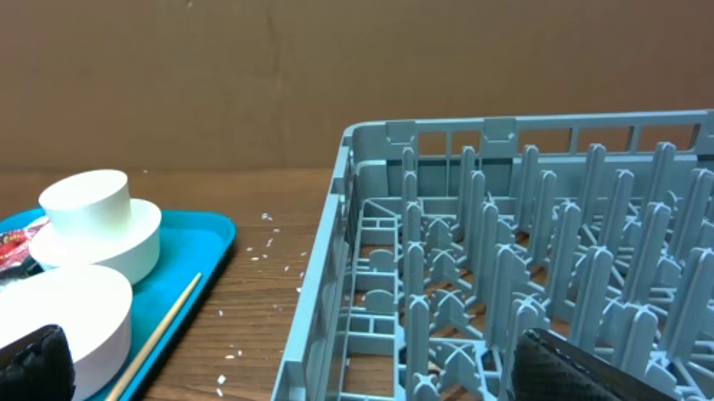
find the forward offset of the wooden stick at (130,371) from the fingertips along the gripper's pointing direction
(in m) 0.16 m
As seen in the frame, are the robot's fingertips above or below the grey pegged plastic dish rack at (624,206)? below
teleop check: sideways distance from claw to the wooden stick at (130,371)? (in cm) 11 cm left
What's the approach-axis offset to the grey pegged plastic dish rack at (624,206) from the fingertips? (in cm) 25 cm
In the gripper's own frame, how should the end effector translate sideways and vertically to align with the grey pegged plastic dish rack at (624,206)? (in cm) 26 cm right, then 10 cm down
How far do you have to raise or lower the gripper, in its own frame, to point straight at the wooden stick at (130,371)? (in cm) 18 cm down
